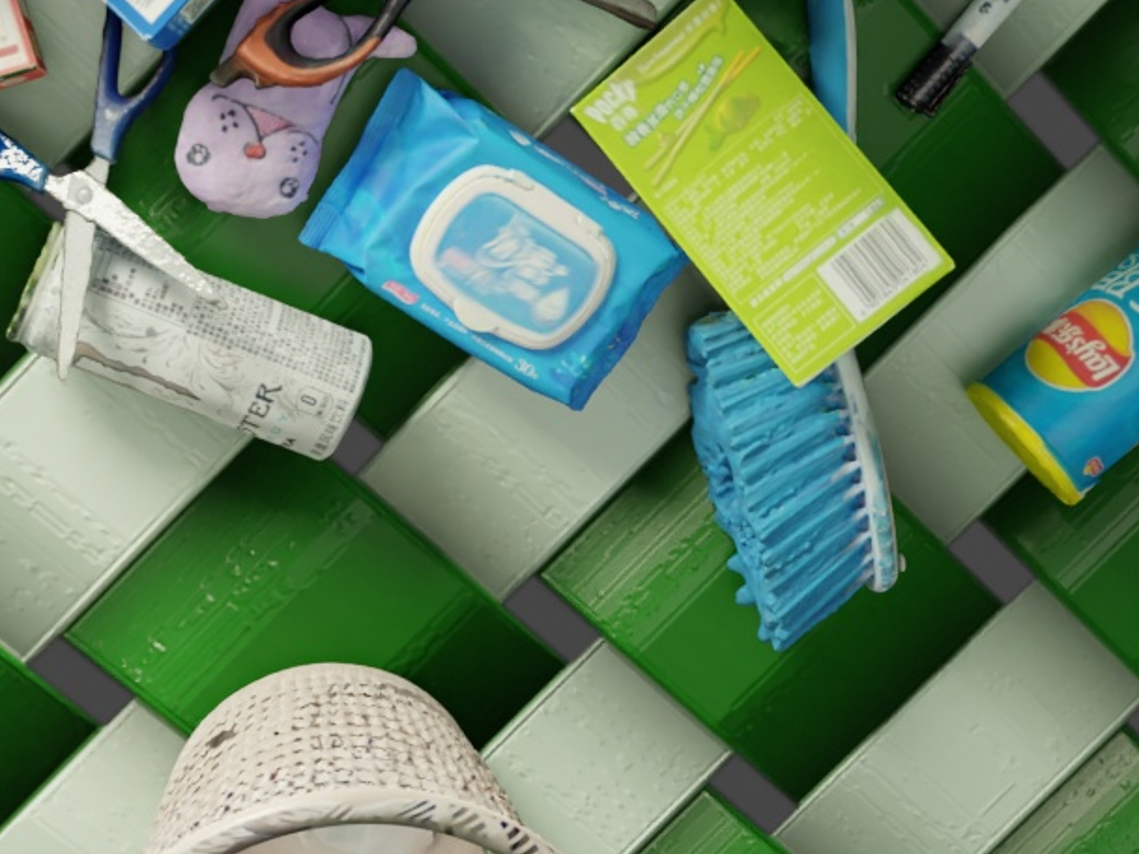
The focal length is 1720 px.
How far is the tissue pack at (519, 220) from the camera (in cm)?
74.4
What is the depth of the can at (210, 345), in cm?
73.4
